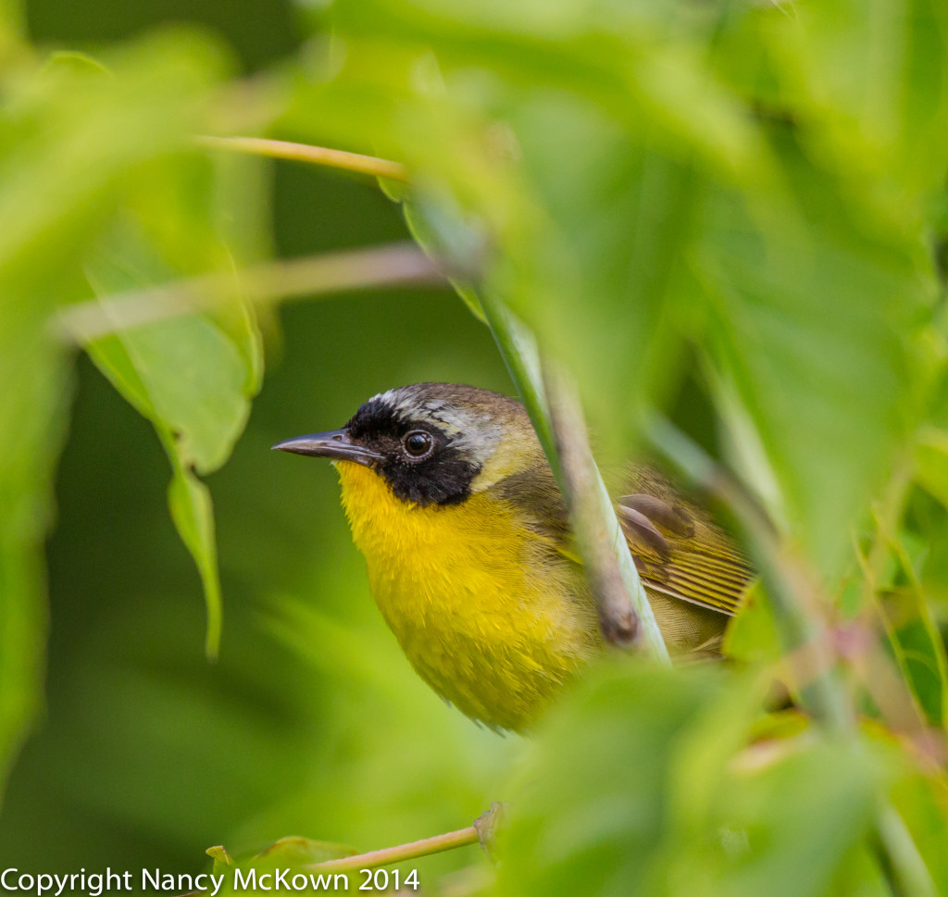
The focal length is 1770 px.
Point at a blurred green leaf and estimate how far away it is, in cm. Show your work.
Position in the image: (181, 400)
Endpoints: (140, 237), (215, 654)
Apparent size = √((215 − 140)² + (654 − 237)²) = 424 px
Physical size ≈ 7.1 cm
Depth = focal length × physical size / apparent size = 1770 × 7.1 / 424 = 29.6 cm
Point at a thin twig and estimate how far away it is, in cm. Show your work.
Position in the image: (249, 288)
Endpoints: (53, 322), (429, 260)
Apparent size = √((429 − 53)² + (322 − 260)²) = 381 px
Physical size ≈ 5.8 cm
Depth = focal length × physical size / apparent size = 1770 × 5.8 / 381 = 26.9 cm
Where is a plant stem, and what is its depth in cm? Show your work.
Position in the image: (578, 485)
Endpoints: (492, 298), (657, 659)
Apparent size = √((657 − 492)² + (659 − 298)²) = 397 px
Physical size ≈ 6.0 cm
Depth = focal length × physical size / apparent size = 1770 × 6.0 / 397 = 26.8 cm
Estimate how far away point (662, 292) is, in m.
0.216
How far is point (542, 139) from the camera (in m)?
0.223
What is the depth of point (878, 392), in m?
0.229
